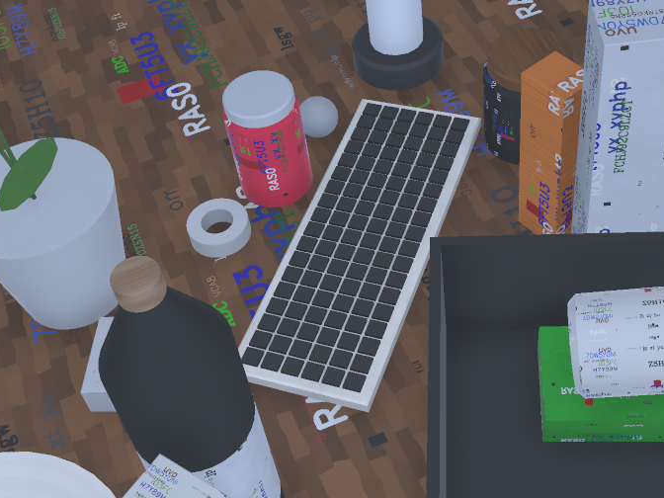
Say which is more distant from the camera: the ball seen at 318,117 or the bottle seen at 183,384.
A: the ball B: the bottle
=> A
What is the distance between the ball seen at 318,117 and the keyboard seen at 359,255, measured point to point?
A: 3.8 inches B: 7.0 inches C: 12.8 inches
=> B
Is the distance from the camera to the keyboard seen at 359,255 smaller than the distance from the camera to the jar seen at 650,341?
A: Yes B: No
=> B
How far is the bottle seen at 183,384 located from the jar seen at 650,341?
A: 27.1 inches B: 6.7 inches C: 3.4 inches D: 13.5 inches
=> D
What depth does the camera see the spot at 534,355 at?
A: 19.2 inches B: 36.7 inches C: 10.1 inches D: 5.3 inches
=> B
